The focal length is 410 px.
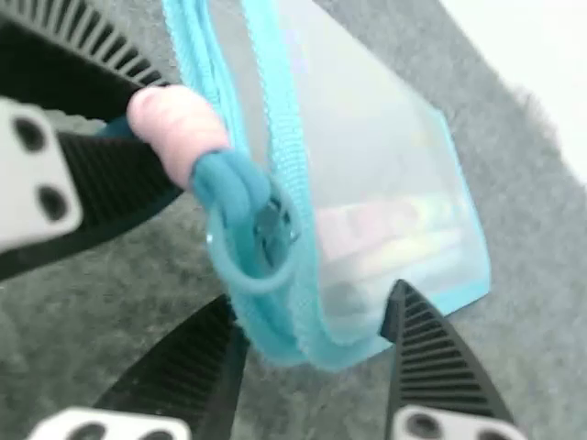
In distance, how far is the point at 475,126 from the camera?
0.32 meters

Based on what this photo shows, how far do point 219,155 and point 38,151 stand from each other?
32 millimetres

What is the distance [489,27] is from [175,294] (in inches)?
14.26

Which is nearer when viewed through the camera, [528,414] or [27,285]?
[27,285]

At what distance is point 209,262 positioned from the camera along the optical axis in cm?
19.4

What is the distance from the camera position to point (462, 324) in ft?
0.80

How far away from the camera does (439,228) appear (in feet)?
0.79

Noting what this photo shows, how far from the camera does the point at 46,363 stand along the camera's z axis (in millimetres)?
156

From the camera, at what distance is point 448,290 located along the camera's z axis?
226 millimetres

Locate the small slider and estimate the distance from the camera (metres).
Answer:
(271,225), 0.095 metres

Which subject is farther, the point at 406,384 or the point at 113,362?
the point at 113,362

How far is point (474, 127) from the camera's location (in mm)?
315

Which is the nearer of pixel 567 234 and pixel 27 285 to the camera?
pixel 27 285

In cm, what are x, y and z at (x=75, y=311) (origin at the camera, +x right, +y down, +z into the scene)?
(-9.1, 3.6, 16.6)

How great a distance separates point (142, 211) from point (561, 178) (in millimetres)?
346

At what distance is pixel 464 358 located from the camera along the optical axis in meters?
0.09

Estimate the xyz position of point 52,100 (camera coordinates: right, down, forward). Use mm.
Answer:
(-61, -29, 101)

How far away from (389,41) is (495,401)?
11.36 inches
